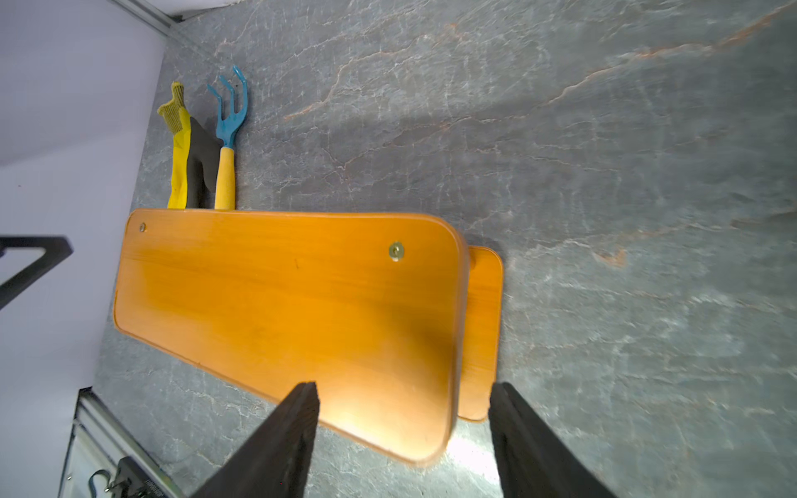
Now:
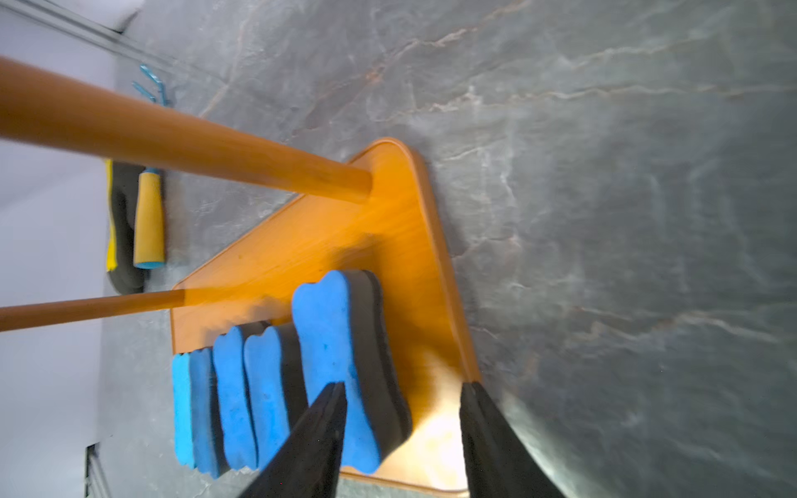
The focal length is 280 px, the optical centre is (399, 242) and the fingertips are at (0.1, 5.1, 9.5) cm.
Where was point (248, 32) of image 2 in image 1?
[347, 74]
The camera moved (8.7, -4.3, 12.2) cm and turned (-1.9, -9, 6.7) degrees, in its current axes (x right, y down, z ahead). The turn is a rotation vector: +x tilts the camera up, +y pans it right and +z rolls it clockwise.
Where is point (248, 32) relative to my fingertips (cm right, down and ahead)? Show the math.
Same point in image 1: (347, 74)
Lens distortion: small
Without the rotation = (347, 74) rotated by (1.9, 9, -6.7) degrees = (371, 70)
Shift in x = 371 - 248 = 123 px
Pixels from centre = 371 - 399 = -28 px
Depth = (focal length × move right - pixels from centre × move ahead) / shift = (280 × 8.7 - (-28) × 12.2) / 123 = (2436 - (-341.6)) / 123 = 2777.6 / 123 = 22.6 cm
Right of the camera ≈ -12.3 cm
Down from the camera ≈ -15.8 cm
Offset = (right, down, depth) - fingertips = (-12.3, -15.8, 22.6) - (0.1, 5.1, 9.5) = (-12.4, -20.9, 13.1) cm
Between the fingers? no
